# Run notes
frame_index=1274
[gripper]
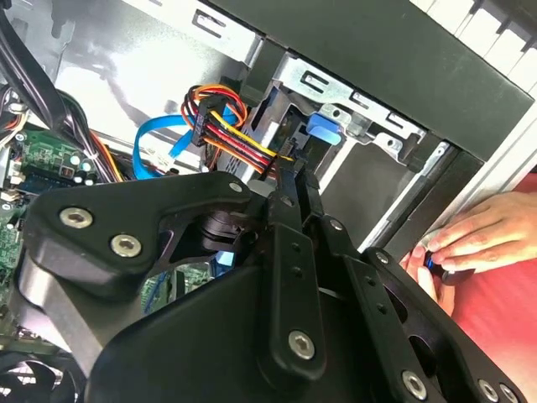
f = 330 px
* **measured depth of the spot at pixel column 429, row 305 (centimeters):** 10.3
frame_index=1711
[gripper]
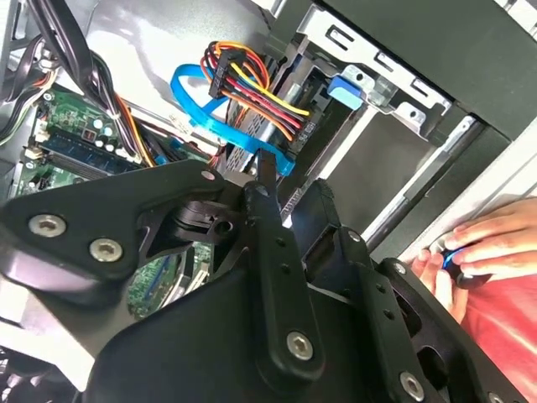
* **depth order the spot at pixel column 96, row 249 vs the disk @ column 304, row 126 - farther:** disk @ column 304, row 126
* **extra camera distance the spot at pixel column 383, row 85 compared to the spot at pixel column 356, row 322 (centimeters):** 7.4
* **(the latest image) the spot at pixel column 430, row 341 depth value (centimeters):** 10.2
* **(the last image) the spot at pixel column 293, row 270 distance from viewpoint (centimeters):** 8.5
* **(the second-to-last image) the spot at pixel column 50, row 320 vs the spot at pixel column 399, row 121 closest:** spot at pixel column 50, row 320
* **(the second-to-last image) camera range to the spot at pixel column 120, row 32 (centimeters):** 25.9
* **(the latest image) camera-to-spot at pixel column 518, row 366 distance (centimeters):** 50.5
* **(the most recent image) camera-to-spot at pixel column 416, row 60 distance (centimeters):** 13.8
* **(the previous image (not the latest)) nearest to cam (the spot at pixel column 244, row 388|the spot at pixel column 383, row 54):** spot at pixel column 244, row 388
